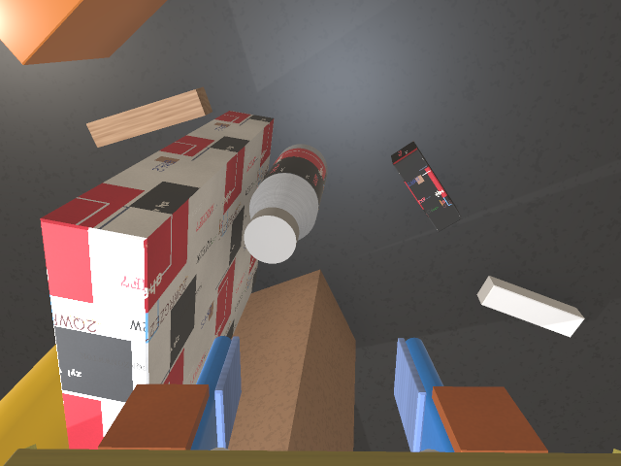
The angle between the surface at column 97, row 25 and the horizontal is 90 degrees.
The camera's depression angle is 65 degrees.
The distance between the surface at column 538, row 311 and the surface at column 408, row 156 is 18.7 cm.
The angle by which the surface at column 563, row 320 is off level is 0 degrees.
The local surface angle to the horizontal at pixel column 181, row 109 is 0 degrees.
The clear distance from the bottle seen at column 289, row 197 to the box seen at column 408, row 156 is 5.3 cm.
